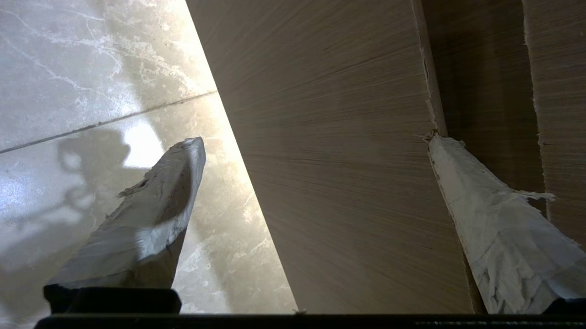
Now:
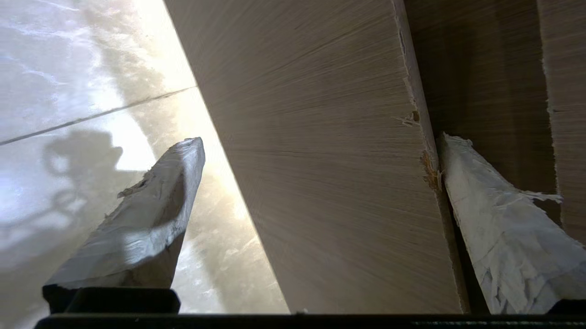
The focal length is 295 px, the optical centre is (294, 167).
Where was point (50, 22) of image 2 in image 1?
[76, 31]
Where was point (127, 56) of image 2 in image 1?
[145, 63]
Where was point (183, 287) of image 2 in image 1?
[192, 288]
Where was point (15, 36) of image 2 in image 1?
[45, 44]
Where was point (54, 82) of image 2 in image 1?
[77, 88]
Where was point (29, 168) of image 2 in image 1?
[51, 168]
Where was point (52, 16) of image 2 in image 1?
[79, 26]
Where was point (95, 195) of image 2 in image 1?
[112, 195]
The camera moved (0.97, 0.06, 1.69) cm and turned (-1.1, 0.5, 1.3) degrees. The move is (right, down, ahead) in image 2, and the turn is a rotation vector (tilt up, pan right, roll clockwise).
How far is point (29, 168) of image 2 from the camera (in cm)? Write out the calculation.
Same point in image 1: (51, 168)
Lens distortion: small
Corrected for the turn = (51, 168) rotated by (1.1, -0.5, -1.3) degrees = (47, 168)
Disparity in x = 47 − 29 = 18 px
Pixels from centre = 47 − 294 = -247 px
Depth = (focal length × move right − pixels from centre × move ahead) / disparity = (295 × 0.97 − (-247) × 1.69) / 18 = (286.15 − (-417.43)) / 18 = 703.58 / 18 = 39.1 cm
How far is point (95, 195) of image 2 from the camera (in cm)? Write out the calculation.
Same point in image 1: (112, 195)
Lens distortion: small
Corrected for the turn = (112, 195) rotated by (1.1, -0.5, -1.3) degrees = (109, 194)
Disparity in x = 109 − 95 = 14 px
Pixels from centre = 109 − 294 = -185 px
Depth = (focal length × move right − pixels from centre × move ahead) / disparity = (295 × 0.97 − (-185) × 1.69) / 14 = (286.15 − (-312.65)) / 14 = 598.8 / 14 = 42.8 cm
